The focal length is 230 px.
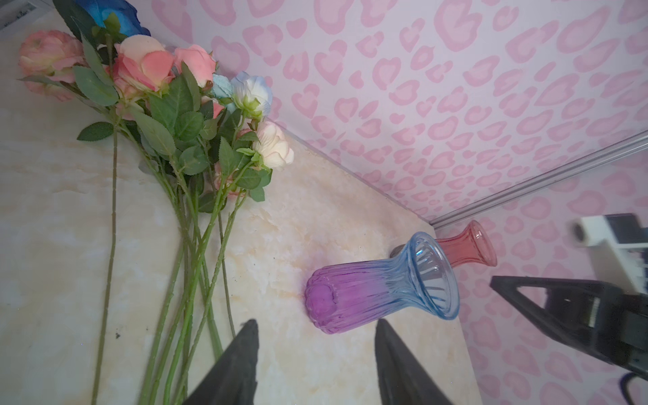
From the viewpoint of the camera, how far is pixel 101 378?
0.223 metres

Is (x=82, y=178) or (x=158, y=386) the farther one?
(x=82, y=178)

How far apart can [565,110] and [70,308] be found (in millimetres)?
962

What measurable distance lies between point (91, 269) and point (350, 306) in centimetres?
31.9

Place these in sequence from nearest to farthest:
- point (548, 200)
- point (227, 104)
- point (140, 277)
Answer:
1. point (140, 277)
2. point (227, 104)
3. point (548, 200)

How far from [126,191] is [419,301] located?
39.1 cm

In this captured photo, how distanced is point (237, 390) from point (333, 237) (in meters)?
0.450

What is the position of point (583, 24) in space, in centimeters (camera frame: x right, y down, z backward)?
(49.2, -30.5, -41.6)

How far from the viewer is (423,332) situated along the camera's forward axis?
0.584 metres

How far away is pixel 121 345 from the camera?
0.240 metres

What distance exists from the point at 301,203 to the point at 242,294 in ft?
0.705

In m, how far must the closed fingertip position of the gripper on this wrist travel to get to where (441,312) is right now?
0.223

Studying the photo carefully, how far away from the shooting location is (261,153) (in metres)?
0.372

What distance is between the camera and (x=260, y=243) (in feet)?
1.291

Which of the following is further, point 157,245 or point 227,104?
point 227,104

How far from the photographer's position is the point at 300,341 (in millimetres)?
368

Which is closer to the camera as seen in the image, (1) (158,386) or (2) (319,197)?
(1) (158,386)

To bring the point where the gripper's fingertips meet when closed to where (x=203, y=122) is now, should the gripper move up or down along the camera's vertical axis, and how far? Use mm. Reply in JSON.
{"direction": "up", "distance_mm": 160}

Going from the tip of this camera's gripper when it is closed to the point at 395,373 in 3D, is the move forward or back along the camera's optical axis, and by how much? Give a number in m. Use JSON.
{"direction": "back", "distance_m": 0.024}

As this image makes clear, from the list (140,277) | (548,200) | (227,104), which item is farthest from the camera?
(548,200)

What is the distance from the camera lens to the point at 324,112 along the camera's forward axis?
555 mm

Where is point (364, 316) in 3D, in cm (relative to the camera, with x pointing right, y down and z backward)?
(7.2, 15.6, -33.0)

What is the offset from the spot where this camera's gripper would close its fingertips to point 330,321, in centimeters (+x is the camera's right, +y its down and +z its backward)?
(2.5, 12.5, -26.4)

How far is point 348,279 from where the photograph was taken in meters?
0.346

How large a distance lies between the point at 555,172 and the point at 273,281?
89.1 cm

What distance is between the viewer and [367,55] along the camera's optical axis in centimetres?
45.6

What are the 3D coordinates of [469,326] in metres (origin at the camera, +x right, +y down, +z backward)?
(0.520, 0.391, -0.764)
